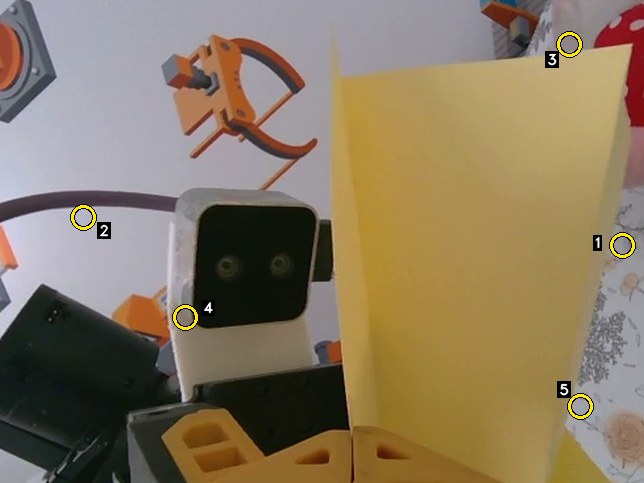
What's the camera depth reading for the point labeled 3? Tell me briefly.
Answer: Estimated at 35.8 cm.
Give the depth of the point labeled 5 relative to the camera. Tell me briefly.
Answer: The camera is 33.9 cm from the point labeled 5.
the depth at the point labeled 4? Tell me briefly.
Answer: It's 17.2 cm away.
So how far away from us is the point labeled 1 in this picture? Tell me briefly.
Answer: Somewhere near 34.5 cm.
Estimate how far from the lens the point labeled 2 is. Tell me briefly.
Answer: Depth: 59.1 cm.
